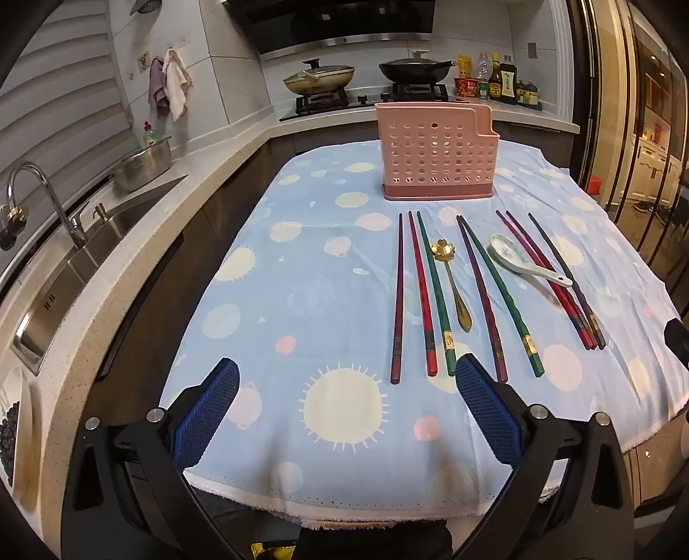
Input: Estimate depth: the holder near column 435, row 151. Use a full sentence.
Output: The estimated depth of the holder near column 435, row 151 from the camera is 333 mm.
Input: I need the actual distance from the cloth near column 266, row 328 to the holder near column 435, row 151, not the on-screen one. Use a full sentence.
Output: Going straight from the cloth near column 266, row 328 to the holder near column 435, row 151 covers 321 mm.
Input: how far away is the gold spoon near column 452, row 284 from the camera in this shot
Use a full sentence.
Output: In this image, the depth of the gold spoon near column 452, row 284 is roughly 255 mm.
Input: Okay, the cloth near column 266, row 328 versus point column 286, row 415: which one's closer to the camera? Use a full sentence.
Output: Between the cloth near column 266, row 328 and point column 286, row 415, the lens is nearest to point column 286, row 415.
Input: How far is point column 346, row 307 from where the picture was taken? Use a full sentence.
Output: The distance from the camera to point column 346, row 307 comes out to 256 mm.
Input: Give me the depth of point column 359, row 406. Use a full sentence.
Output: Point column 359, row 406 is at a depth of 183 mm.
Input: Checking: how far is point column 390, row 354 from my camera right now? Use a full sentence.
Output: Point column 390, row 354 appears at a camera distance of 212 mm.
